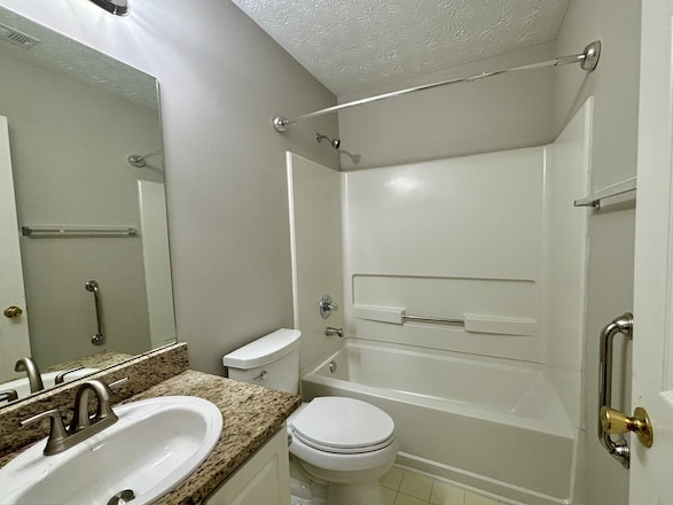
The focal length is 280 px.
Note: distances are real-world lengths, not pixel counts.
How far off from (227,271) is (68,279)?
0.57 meters

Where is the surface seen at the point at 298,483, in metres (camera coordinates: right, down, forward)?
(-0.19, 1.20, 1.43)

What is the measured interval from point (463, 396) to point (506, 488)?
2.05ft

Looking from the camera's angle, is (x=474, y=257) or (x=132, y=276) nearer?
(x=132, y=276)

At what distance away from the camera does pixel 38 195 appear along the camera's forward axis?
32.1 inches

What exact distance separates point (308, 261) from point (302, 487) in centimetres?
126

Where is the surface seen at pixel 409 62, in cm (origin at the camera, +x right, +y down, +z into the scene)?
(50, -127, 187)

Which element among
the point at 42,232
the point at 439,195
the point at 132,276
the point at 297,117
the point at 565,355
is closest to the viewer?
the point at 42,232

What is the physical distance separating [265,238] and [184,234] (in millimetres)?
471

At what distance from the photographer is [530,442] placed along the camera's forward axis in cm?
125

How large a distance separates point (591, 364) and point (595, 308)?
0.80ft

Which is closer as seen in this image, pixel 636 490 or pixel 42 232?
pixel 636 490

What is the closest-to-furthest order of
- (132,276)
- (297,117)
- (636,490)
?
1. (636,490)
2. (132,276)
3. (297,117)

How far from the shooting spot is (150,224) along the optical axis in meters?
1.08

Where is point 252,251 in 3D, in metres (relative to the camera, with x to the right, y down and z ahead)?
(-0.44, 0.00, 1.51)

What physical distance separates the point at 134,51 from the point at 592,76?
1.78 m

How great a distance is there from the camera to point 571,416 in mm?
1273

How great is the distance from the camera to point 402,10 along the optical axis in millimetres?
1425

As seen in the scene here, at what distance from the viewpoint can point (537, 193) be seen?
174 centimetres

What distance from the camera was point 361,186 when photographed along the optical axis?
229 cm

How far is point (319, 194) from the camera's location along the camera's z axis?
6.77 feet

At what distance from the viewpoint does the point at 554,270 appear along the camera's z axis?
5.30 feet

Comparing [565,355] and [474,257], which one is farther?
[474,257]
